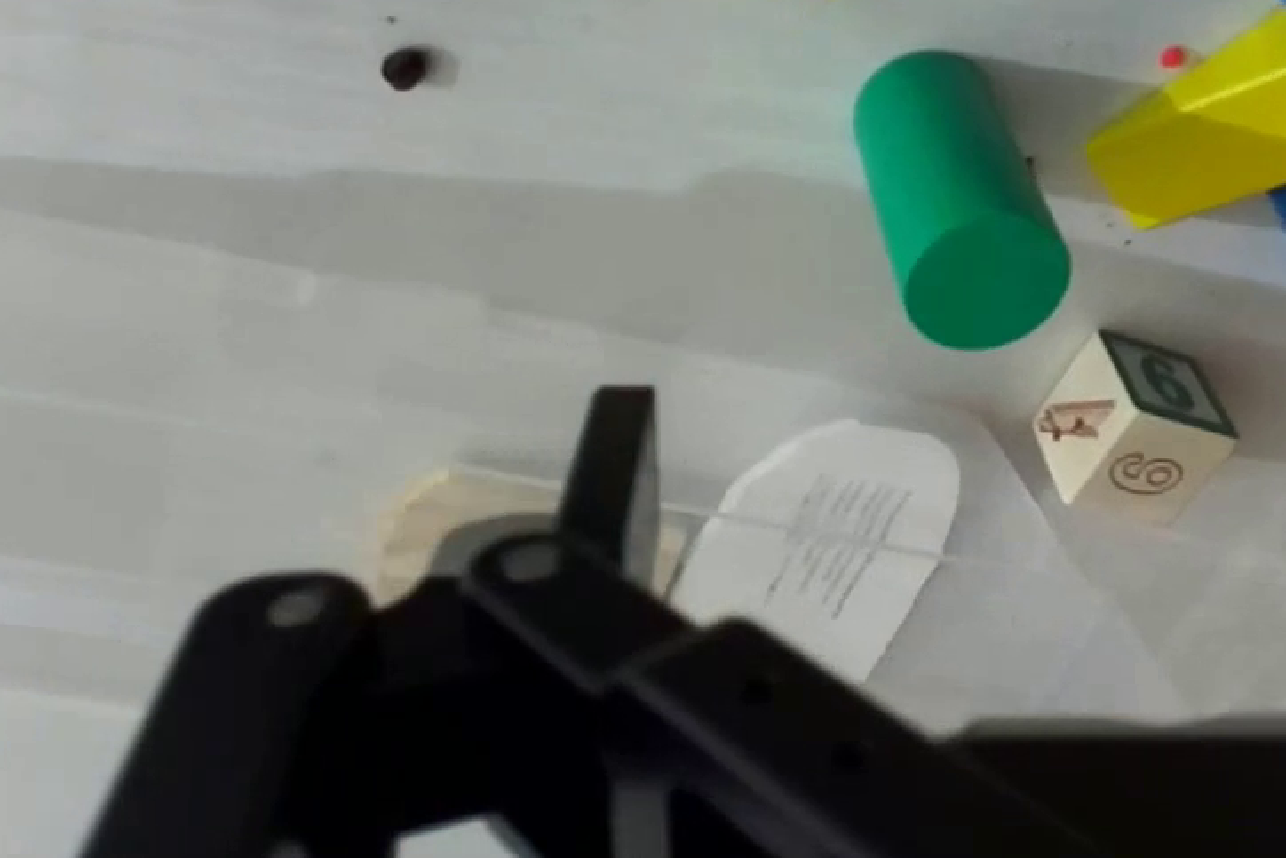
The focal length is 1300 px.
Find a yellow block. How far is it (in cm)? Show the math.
Location: (1279, 111)
Endpoints: (1228, 45), (1276, 187)
Size in pixels = √((1276 − 1228)² + (187 − 45)²) = 150 px
Physical size ≈ 3.1 cm
Distance = focal length × physical size ÷ size in pixels = 1300 × 3.1 ÷ 150 = 26.9 cm
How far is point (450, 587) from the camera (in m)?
0.118
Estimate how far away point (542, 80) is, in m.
0.251
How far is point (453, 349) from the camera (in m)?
0.287
